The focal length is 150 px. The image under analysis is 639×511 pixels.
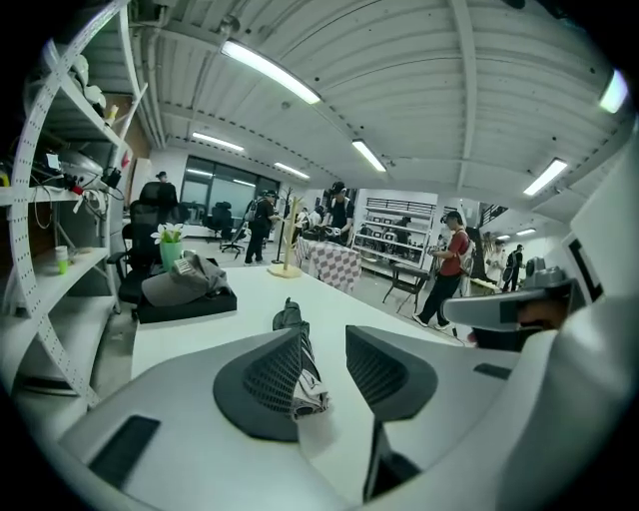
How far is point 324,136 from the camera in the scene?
266.1 centimetres

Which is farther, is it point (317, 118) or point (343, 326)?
point (317, 118)

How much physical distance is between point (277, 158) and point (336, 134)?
7.483ft

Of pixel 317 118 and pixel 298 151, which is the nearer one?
pixel 317 118

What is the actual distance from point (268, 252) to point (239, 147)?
2.81 metres

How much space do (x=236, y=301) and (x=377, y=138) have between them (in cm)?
329.9

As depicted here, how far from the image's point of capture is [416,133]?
1.83 m

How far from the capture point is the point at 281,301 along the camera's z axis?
0.42 m

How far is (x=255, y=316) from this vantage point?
1.069ft

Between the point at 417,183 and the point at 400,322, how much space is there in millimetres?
4559

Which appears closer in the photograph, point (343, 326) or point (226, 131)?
point (343, 326)

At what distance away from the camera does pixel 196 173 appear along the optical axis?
343.7 cm

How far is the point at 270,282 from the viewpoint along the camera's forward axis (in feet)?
1.74

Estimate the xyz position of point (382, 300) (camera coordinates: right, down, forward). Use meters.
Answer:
(1.049, 0.813, 2.434)

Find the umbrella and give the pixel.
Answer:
(309, 384)

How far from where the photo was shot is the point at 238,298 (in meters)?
0.38

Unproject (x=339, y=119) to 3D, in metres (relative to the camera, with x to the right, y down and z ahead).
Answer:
(0.297, -2.233, 1.996)

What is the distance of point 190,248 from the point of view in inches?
113.96
